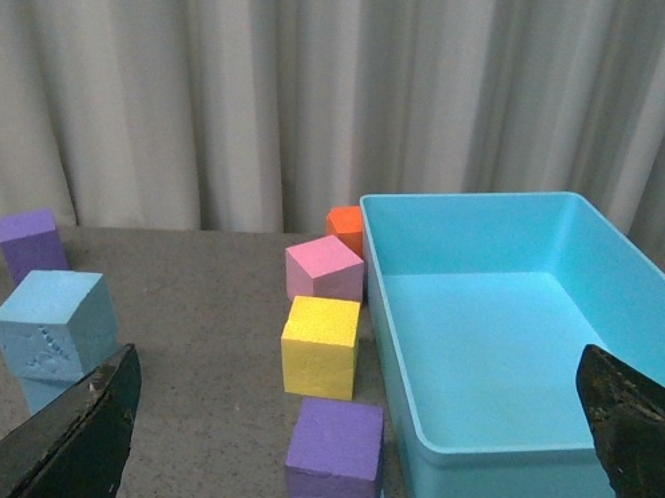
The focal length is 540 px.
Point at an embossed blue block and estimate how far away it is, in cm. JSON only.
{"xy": [55, 325], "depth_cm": 37.0}
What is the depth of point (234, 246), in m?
0.676
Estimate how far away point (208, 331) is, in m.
0.534
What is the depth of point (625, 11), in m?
0.567
